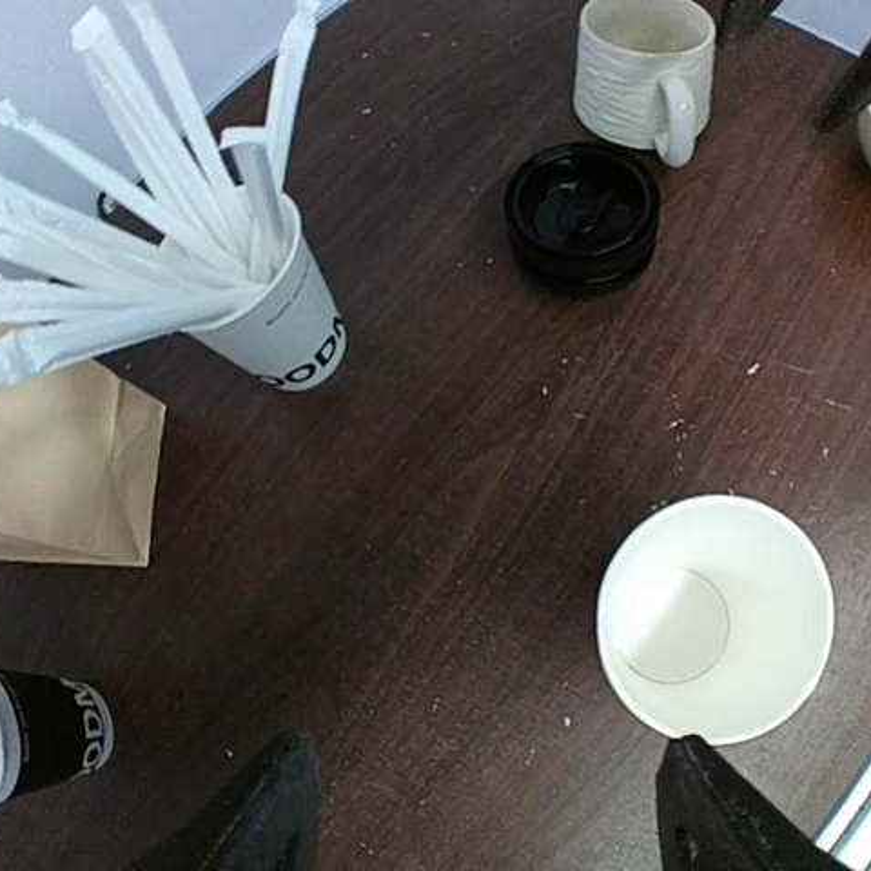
From the fingertips, the distance to the white mug at <657, 68> comes to three hundred eighty-four millimetres.
The planar move that aligns the end effector with the black lid is fifty-five millimetres to the right and eighty millimetres up.
To line the gripper up with the cup at <714, 621>, it needs to move one hundred fifteen millimetres to the right.
Along the camera's viewing axis, the black lid is three hundred forty-two millimetres out.
Measured along the approach axis, the fingertips are short of the cup at <714, 621> by one hundred sixty-seven millimetres.
